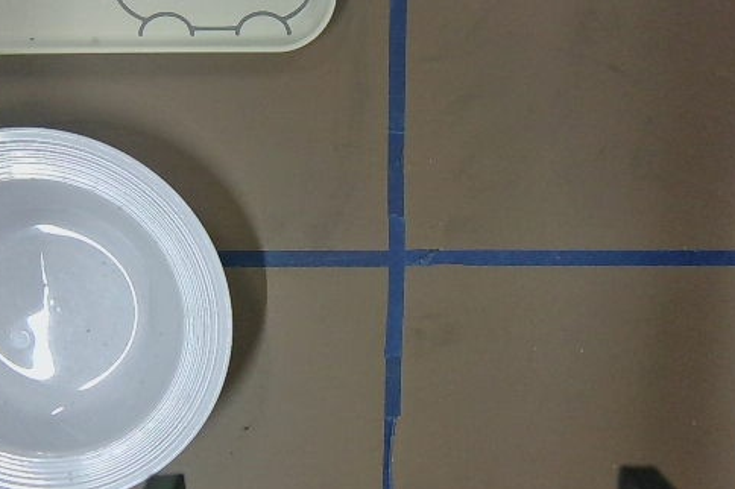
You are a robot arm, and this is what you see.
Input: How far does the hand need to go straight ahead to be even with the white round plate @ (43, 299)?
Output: Looks like 267 mm.
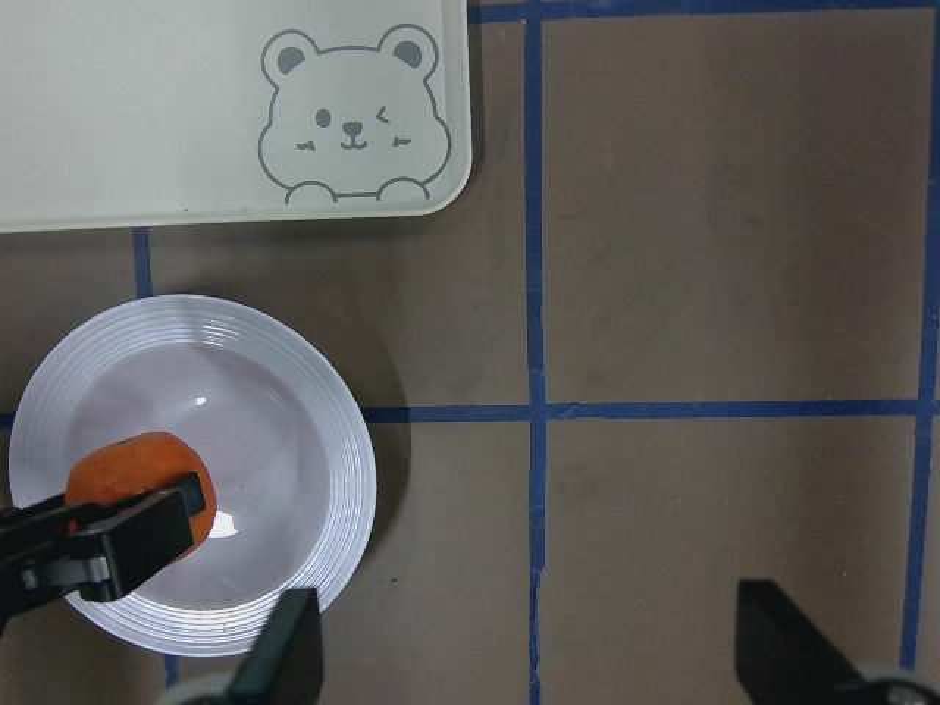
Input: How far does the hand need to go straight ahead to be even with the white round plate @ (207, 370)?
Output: Looks like 257 mm.
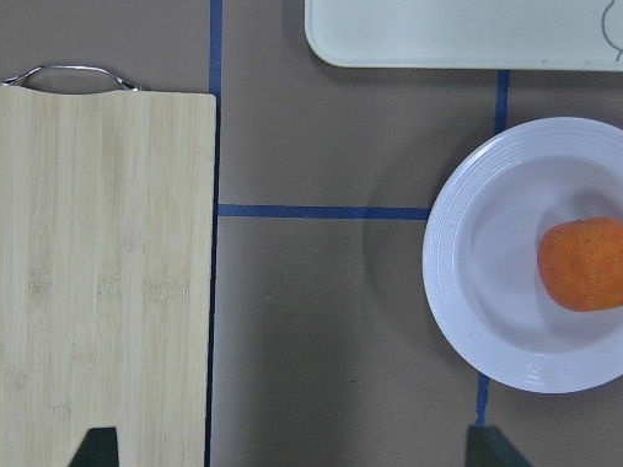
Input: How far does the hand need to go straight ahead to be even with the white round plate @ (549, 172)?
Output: Looks like 314 mm.
